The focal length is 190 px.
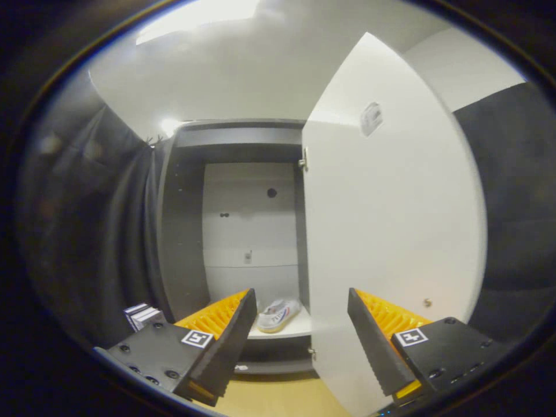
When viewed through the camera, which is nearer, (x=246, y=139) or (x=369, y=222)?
(x=369, y=222)

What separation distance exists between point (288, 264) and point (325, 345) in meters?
0.39

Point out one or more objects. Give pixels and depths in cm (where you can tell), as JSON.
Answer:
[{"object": "small knob", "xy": [427, 302]}, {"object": "white sneaker", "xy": [278, 315], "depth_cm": 45.9}, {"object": "shoe cabinet", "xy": [181, 231], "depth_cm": 49.7}]

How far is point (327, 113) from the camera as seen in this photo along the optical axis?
0.31 meters

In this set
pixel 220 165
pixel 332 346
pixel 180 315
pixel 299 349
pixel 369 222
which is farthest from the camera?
pixel 220 165

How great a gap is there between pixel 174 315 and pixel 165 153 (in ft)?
1.53

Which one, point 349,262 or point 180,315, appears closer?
point 349,262

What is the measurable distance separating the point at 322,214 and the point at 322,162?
0.11 metres

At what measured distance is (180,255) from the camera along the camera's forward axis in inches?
18.56

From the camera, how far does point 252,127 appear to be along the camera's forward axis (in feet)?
1.53

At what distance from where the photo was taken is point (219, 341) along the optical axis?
67mm

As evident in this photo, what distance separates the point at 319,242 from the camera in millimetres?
346

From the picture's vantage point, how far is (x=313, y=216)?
1.252 feet

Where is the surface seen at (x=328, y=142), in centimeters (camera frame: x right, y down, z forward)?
(8.5, -13.6, 31.2)

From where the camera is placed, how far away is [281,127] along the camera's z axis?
0.47m

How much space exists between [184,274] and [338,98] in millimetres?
602

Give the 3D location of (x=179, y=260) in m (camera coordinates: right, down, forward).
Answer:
(-0.279, 0.160, 0.461)

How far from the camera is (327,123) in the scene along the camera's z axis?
0.31m
